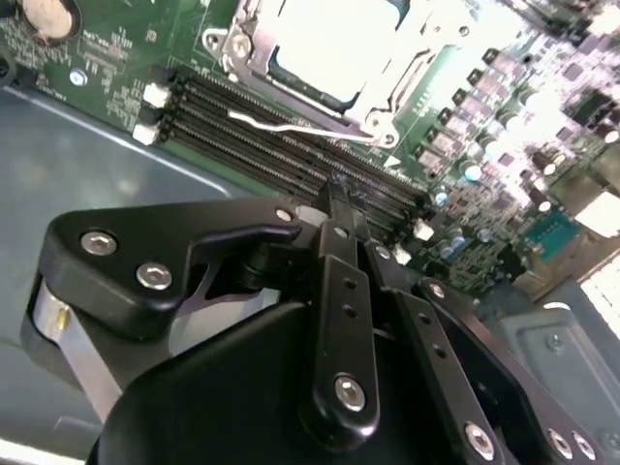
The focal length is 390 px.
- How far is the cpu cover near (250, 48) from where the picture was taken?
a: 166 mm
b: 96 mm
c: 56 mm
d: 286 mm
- a
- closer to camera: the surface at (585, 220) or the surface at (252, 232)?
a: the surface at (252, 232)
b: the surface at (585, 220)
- a
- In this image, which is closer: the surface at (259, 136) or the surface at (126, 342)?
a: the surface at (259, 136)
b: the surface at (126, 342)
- b
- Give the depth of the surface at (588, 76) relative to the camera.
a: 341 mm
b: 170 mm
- b
